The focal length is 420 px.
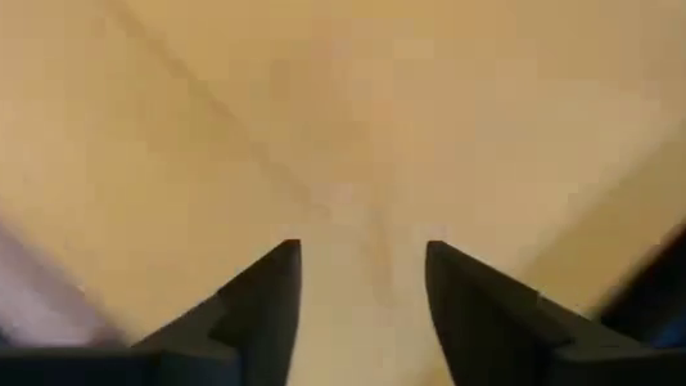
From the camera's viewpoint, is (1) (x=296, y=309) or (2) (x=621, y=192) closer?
(1) (x=296, y=309)

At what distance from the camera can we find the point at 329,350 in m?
0.162

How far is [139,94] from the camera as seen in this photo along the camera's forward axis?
137 millimetres

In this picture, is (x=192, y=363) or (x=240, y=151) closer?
(x=192, y=363)

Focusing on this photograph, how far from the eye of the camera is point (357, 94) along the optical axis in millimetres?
147

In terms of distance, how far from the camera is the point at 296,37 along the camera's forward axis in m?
0.141

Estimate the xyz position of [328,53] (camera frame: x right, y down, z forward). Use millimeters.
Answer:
(-5, -48, 143)

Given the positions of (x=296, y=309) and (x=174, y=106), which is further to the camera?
(x=174, y=106)

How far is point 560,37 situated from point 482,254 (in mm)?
85

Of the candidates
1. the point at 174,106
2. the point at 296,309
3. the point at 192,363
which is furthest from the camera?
the point at 174,106

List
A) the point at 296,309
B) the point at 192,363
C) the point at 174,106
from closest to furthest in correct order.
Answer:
the point at 192,363 → the point at 296,309 → the point at 174,106

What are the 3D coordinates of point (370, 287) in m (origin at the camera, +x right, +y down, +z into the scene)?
(0.010, 0.036, 0.160)

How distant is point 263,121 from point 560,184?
0.114 metres

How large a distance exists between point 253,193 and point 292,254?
59 mm

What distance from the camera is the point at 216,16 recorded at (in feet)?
0.447

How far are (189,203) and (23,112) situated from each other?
6.1 centimetres

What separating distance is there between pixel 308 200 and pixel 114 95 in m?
0.074

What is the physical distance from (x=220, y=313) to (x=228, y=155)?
0.088 metres

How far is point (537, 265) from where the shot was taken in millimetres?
165

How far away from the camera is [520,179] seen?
16.0 centimetres

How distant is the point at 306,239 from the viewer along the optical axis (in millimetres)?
153

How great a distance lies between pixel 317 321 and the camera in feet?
0.523

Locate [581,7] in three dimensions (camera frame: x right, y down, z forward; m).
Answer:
(0.087, -0.068, 0.152)
